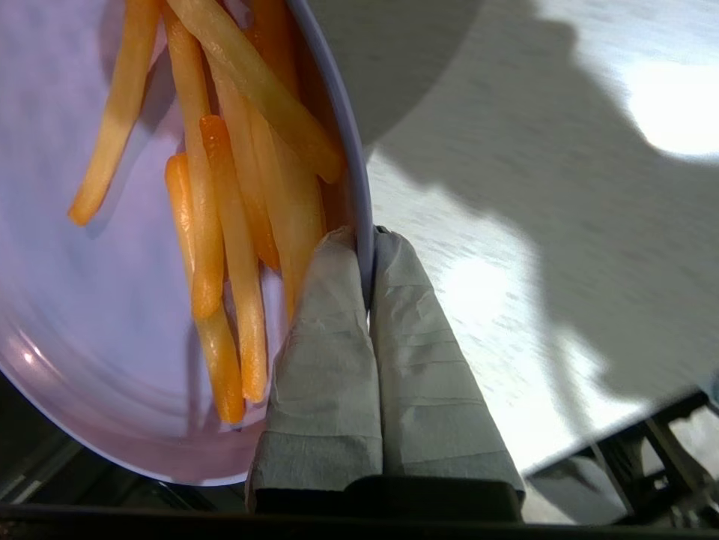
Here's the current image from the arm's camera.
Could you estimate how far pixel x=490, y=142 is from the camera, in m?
0.210 m

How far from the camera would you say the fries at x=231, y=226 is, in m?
0.144 m

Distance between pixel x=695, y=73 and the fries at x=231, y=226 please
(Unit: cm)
17.1 cm

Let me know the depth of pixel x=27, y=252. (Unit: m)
0.192 m

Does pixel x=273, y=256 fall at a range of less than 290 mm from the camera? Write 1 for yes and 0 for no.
1

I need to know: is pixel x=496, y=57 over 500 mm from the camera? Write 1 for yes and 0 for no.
0

